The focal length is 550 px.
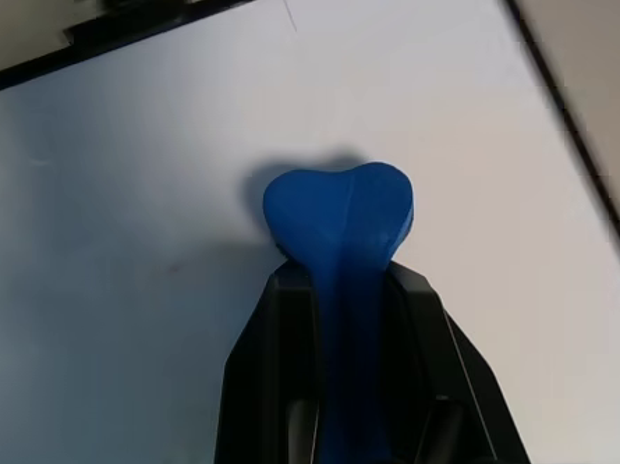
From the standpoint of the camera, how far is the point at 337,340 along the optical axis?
12.1cm

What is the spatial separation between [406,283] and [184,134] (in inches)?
3.39

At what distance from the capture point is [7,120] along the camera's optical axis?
165 mm

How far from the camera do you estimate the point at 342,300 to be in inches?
4.90

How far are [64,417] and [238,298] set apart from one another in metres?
0.058

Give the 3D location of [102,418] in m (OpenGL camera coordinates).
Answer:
(-0.057, -0.052, -0.153)

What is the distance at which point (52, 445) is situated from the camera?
0.498ft

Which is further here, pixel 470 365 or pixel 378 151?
pixel 378 151

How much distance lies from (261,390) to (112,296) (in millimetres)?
87

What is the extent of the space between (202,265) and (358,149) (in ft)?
0.188

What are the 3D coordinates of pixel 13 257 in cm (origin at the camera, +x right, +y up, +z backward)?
(-8.5, -0.7, -15.9)

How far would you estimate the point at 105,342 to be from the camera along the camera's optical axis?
15.6 centimetres

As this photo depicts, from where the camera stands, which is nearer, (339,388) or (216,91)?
(339,388)

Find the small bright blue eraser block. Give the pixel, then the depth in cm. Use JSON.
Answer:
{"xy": [339, 219], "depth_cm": 13.2}

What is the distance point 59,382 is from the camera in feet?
0.506

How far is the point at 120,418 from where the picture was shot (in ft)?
0.502

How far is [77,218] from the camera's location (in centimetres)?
16.1
